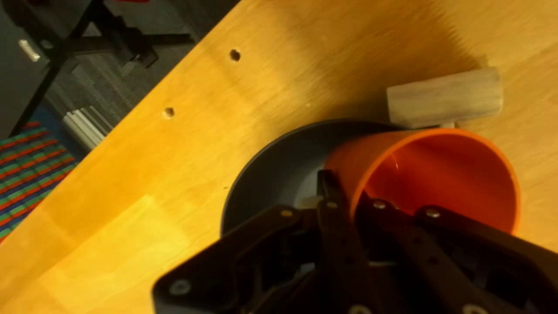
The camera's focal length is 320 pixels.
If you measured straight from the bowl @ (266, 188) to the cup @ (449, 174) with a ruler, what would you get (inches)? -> about 4.9 in
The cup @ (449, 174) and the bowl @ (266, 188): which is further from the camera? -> the bowl
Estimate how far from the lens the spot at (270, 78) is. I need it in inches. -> about 9.8 in
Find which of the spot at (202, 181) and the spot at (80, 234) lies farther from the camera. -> the spot at (80, 234)
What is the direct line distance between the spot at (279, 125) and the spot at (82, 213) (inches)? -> about 10.6 in
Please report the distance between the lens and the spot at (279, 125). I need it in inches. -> about 10.3 in
